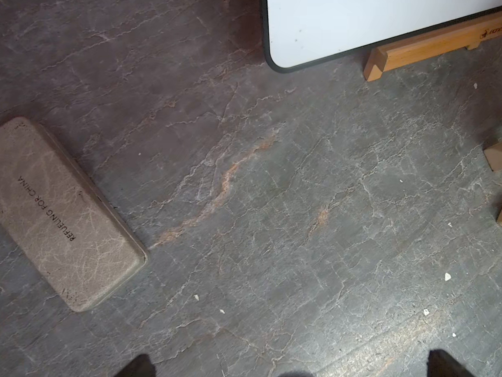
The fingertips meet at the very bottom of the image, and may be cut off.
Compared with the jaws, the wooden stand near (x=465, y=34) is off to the right.
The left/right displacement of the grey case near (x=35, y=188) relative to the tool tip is 21.8 centimeters left.
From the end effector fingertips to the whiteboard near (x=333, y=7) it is 26.0 centimeters.
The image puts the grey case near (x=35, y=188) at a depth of 23.6 centimeters.
